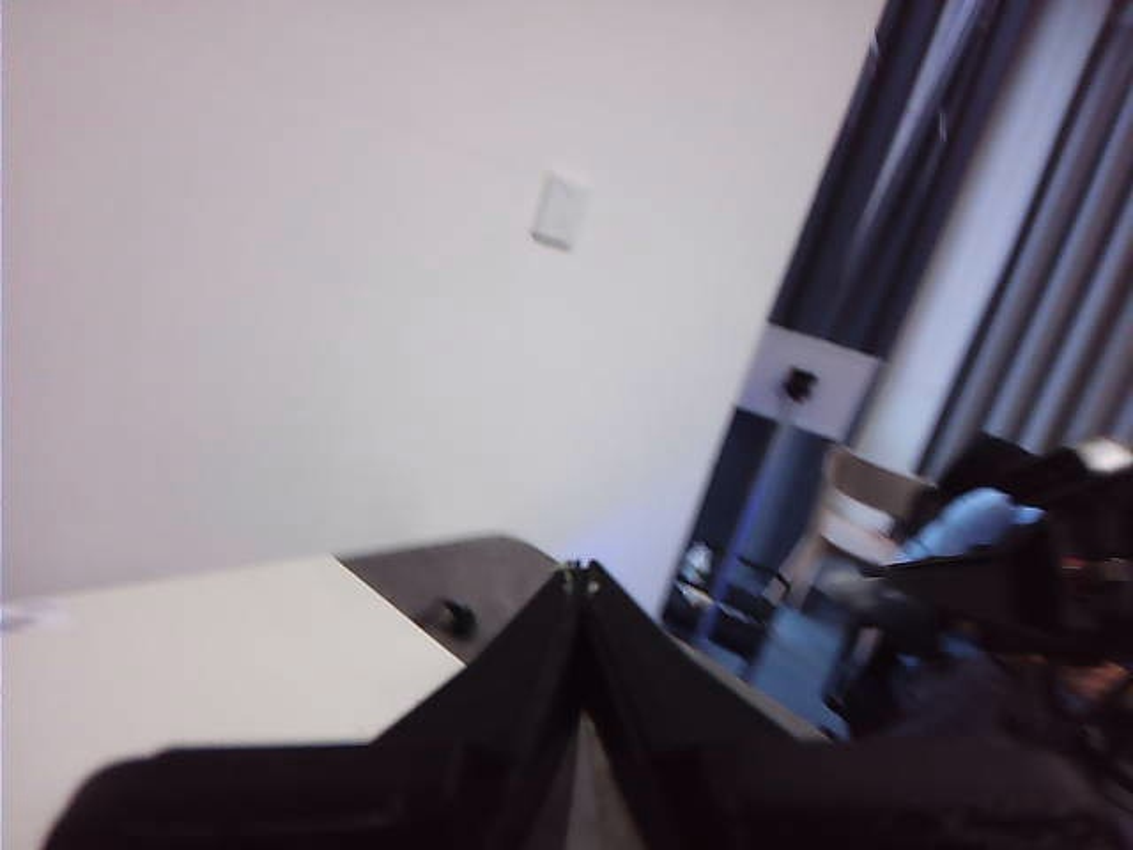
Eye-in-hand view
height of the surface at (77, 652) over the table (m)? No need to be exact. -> ~0.00 m
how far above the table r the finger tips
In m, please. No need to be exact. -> ~0.23 m
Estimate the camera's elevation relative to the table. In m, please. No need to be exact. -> ~0.29 m
